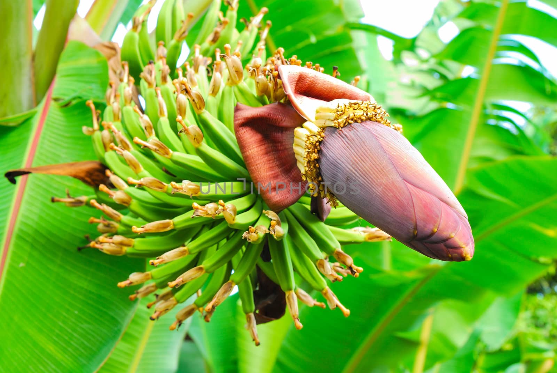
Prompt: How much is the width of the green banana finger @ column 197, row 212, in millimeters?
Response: 22 mm

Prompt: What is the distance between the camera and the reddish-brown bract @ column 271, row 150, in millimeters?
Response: About 634 mm.

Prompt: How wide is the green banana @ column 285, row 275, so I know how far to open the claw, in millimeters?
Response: roughly 18 mm

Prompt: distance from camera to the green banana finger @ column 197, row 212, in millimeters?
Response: About 614 mm.

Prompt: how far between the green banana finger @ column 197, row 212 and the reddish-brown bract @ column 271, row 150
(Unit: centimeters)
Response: My estimate is 9.7 cm.

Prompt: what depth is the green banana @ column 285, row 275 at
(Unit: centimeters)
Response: 66.3 cm from the camera.

